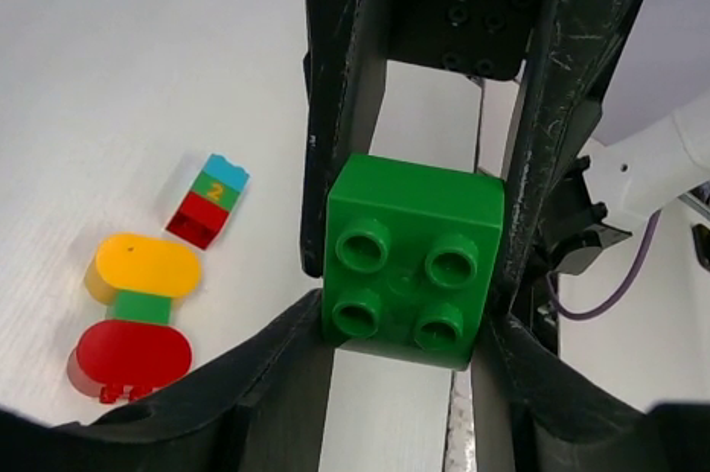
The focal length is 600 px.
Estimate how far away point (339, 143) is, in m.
0.115
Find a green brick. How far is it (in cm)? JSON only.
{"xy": [415, 229], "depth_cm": 10.9}
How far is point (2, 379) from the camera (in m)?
0.325
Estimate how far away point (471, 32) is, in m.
0.161
